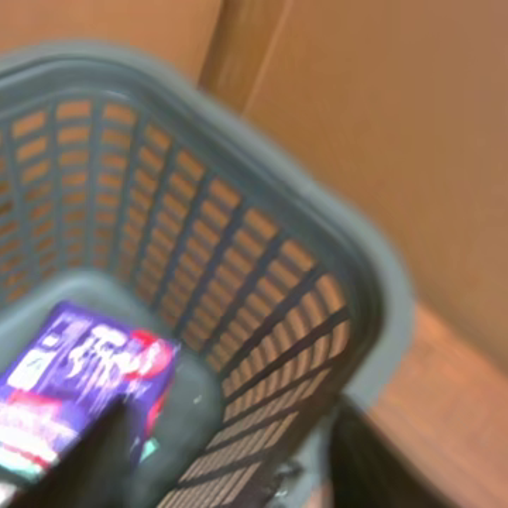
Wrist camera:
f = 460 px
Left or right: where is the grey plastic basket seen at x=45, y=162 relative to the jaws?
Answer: Left
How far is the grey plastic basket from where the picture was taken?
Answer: 14.1 inches
